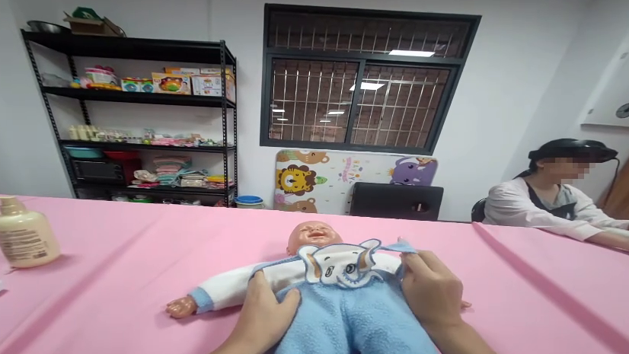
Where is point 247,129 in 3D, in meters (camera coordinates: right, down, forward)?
(-0.623, -0.565, 2.311)

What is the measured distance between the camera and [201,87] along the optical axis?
6.320ft

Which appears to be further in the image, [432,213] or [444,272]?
[432,213]

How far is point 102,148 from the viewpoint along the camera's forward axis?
83.96 inches

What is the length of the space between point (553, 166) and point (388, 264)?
1.229 meters

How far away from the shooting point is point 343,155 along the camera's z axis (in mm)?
2511

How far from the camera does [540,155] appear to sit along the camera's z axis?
4.079 feet

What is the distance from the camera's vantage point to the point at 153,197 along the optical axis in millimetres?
2326

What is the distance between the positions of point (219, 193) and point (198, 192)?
0.780ft

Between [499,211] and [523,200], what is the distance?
104 mm

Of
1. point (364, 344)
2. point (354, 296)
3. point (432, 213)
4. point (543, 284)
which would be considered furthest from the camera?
point (432, 213)

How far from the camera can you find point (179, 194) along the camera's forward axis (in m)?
2.288

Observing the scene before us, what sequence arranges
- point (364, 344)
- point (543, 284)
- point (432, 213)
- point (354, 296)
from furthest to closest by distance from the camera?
point (432, 213), point (543, 284), point (354, 296), point (364, 344)

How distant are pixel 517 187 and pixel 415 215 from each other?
1.616m

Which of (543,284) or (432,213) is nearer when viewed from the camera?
(543,284)

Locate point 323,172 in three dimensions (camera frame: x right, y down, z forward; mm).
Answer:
(78, -46, 2444)

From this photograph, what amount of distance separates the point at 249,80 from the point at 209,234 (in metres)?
2.079

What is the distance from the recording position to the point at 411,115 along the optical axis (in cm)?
278.1

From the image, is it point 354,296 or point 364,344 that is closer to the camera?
point 364,344

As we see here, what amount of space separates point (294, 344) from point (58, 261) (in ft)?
1.752

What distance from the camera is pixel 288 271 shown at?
0.350 m

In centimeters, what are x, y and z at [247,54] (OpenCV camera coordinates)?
(-56.2, -131.3, 222.3)

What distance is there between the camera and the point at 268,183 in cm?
234.9
